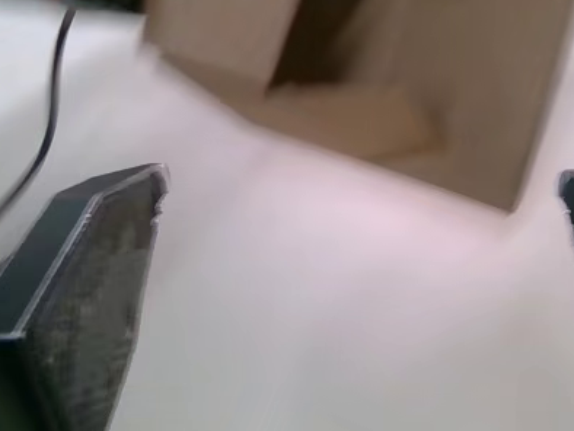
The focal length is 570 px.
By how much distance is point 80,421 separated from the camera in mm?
71

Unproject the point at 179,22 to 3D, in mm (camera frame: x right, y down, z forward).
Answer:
(-41, -75, 217)

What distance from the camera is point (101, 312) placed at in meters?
0.075

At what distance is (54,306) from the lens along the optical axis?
0.065m

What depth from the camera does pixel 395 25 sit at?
248 mm

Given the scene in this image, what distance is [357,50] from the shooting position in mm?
258

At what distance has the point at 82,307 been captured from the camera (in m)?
0.071

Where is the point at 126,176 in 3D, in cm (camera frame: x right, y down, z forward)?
(-2.4, -0.6, 8.7)

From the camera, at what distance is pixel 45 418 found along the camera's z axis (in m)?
0.066

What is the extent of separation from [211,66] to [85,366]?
0.152m

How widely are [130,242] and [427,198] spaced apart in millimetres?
178

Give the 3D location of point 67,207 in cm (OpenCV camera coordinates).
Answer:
(-2.8, -0.1, 7.5)

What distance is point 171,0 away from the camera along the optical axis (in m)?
0.220

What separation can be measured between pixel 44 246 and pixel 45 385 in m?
0.016

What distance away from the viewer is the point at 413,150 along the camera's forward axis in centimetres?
24.0
